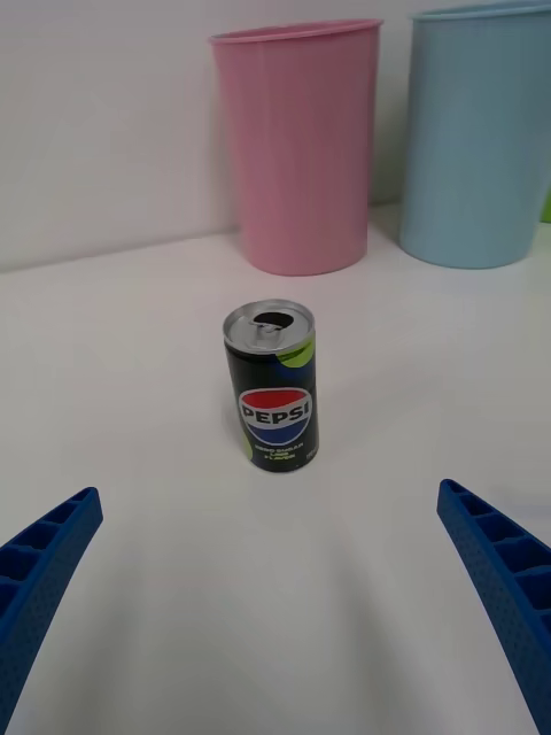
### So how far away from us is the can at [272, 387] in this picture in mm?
About 250 mm

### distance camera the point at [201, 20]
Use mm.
About 478 mm

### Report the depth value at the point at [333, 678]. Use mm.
About 207 mm

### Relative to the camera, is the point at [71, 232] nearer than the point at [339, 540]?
No

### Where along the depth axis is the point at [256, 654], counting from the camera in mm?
About 218 mm

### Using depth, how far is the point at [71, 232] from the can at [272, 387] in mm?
About 456 mm

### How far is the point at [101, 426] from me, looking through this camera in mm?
About 348 mm

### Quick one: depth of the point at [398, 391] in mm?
About 349 mm

